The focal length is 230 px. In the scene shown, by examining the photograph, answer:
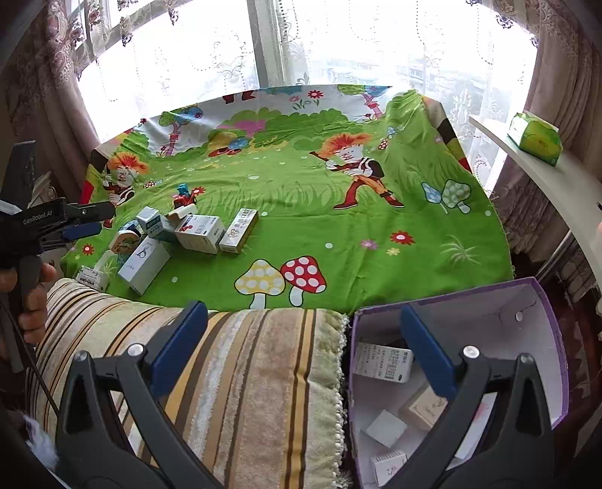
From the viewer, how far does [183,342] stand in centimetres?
8.1

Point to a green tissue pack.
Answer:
(536, 139)

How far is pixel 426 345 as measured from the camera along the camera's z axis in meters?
0.078

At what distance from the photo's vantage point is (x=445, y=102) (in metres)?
0.550

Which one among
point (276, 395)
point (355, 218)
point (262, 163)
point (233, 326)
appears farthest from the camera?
point (262, 163)

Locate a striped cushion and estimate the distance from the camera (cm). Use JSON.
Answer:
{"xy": [256, 376], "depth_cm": 13.8}

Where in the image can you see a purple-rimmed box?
[542,301]

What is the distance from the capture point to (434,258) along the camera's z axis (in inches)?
10.85

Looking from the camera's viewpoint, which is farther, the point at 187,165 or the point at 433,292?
the point at 187,165

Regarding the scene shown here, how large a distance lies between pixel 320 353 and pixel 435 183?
0.339 metres

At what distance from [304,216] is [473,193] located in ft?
0.927

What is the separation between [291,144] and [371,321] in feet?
1.455

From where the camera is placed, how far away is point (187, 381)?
12.5 cm

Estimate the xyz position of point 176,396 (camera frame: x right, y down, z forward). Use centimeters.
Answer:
(-8.9, 11.2, 11.2)

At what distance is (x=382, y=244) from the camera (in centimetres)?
30.2

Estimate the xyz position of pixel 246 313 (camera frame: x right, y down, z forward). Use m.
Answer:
(-0.055, 0.075, 0.205)

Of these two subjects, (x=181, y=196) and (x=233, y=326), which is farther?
(x=181, y=196)

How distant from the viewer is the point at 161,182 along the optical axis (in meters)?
0.510

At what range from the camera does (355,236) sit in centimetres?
31.8

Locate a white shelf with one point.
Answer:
[557, 181]

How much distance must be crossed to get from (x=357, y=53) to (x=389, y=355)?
728mm
